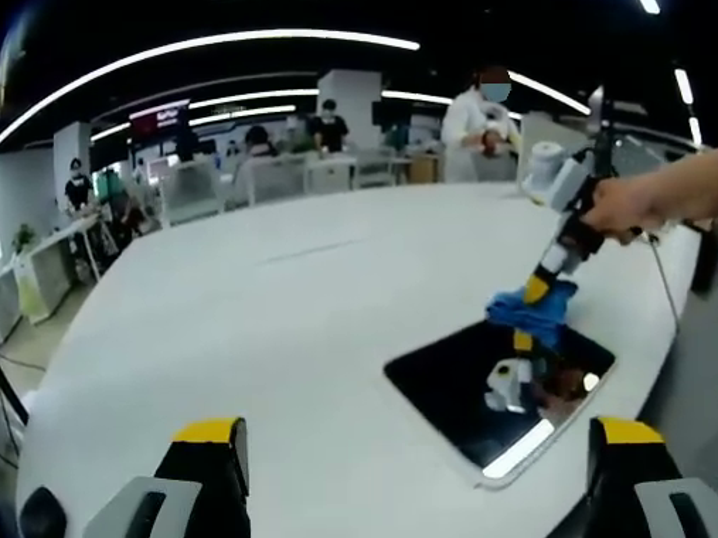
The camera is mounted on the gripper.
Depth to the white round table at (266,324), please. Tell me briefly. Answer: Depth: 15.0 inches.
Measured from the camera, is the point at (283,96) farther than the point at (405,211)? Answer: Yep
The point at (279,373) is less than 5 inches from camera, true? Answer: Nope
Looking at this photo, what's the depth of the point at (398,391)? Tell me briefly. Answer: Its depth is about 10.2 inches.
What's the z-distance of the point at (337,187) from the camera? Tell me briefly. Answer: It's 118.1 inches away.
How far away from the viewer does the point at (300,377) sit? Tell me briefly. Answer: The depth is 11.4 inches.
